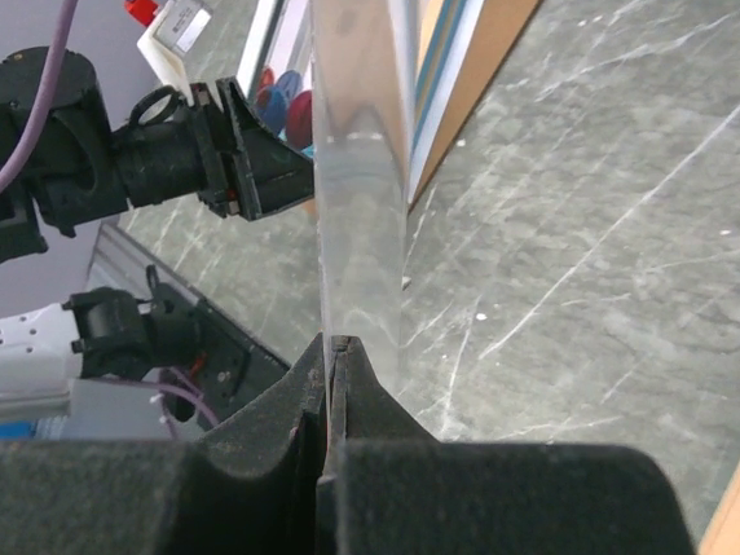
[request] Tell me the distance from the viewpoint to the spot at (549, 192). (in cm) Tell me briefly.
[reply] Depth: 41 cm.
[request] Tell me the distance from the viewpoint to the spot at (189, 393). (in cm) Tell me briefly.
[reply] Depth: 64 cm.
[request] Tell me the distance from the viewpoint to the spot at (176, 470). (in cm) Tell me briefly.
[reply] Depth: 3 cm.
